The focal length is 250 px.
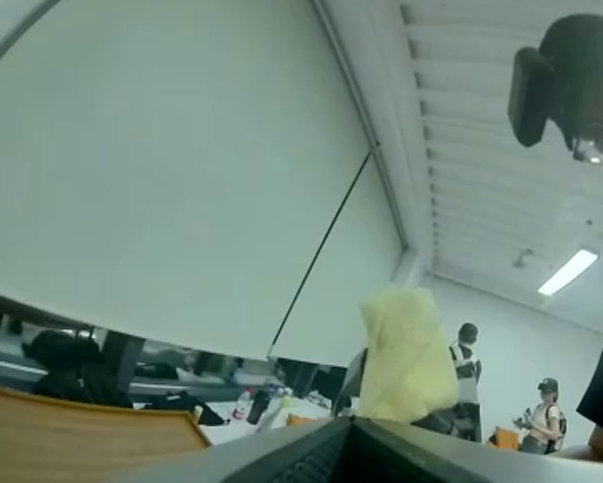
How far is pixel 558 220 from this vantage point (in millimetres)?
1665

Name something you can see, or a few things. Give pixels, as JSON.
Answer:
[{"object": "cloth", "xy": [405, 360]}, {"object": "shelf", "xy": [42, 450]}]

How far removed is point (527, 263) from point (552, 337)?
1471 millimetres

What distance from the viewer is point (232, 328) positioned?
4.134 ft

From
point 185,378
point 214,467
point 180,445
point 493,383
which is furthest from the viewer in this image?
point 493,383

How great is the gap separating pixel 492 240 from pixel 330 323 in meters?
2.205

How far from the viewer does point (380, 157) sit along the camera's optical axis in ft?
6.717

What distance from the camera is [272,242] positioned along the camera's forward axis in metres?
1.387

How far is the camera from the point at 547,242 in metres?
1.937

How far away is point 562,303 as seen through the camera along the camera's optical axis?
2331 mm

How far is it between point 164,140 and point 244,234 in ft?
1.749

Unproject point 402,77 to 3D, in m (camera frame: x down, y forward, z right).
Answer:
(-1.146, 1.540, 0.628)

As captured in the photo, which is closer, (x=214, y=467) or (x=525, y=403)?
(x=214, y=467)

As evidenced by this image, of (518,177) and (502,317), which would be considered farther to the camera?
(502,317)

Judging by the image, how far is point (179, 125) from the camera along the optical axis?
905 millimetres

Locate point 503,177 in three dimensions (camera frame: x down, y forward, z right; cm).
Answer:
(-65.1, 180.0, 171.5)

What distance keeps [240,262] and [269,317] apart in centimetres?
42.1

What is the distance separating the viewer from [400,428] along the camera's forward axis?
0.075 metres
